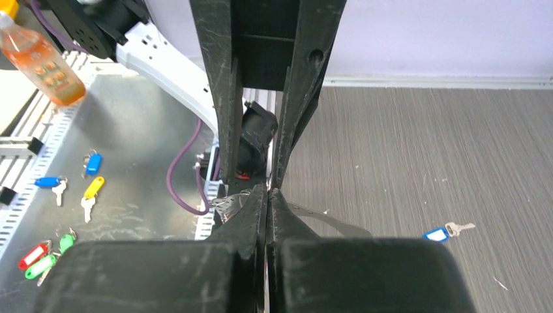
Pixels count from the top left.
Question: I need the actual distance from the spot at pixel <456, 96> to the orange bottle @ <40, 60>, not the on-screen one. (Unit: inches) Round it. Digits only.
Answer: 35

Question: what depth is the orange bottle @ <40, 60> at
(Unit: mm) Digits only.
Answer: 557

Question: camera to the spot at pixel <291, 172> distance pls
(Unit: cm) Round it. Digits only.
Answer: 56

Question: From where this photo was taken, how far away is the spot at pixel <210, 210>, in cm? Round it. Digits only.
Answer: 52

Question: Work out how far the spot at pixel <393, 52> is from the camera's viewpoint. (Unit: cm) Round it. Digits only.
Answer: 69

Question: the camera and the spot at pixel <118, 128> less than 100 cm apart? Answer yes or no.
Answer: Yes.

